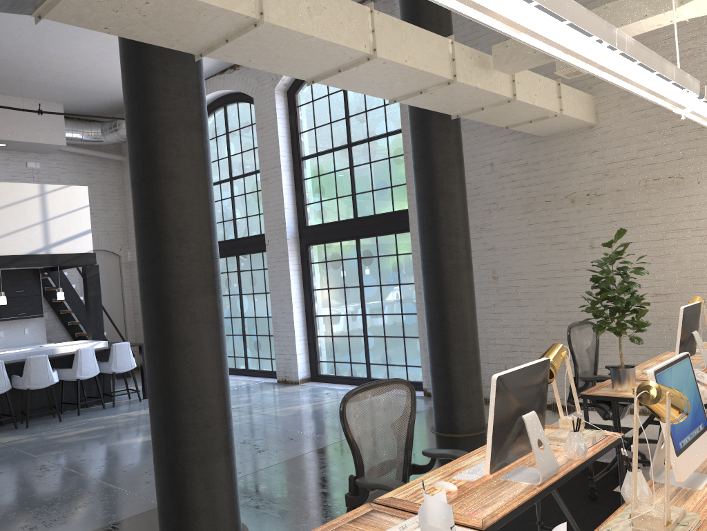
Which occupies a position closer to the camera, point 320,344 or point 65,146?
point 320,344

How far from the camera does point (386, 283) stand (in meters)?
8.84

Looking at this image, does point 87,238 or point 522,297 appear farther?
point 87,238

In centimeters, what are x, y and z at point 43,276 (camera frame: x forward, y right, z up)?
(1175, -596, -2)

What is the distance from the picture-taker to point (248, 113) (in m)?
10.8

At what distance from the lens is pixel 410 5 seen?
613 cm

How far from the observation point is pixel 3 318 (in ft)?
35.7

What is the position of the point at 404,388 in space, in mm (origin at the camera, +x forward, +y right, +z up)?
(3409, 286, -634)

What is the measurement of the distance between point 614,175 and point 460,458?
435cm

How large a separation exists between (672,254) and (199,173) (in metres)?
4.56

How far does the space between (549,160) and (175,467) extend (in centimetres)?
501

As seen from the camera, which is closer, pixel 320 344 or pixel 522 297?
pixel 522 297

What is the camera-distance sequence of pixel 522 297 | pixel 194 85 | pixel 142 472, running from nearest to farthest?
pixel 194 85 → pixel 142 472 → pixel 522 297

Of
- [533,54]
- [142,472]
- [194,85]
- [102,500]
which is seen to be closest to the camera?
[194,85]

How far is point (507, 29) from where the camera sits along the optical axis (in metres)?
1.95

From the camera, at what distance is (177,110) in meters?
3.85

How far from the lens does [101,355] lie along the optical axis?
31.3 ft

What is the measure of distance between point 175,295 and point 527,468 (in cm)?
229

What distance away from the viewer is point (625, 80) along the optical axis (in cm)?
264

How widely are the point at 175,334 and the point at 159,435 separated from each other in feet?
2.14

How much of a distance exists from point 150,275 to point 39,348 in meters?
6.44

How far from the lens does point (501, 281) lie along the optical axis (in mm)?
7206

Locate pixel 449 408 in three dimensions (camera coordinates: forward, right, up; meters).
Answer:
(6.09, 0.96, -1.32)
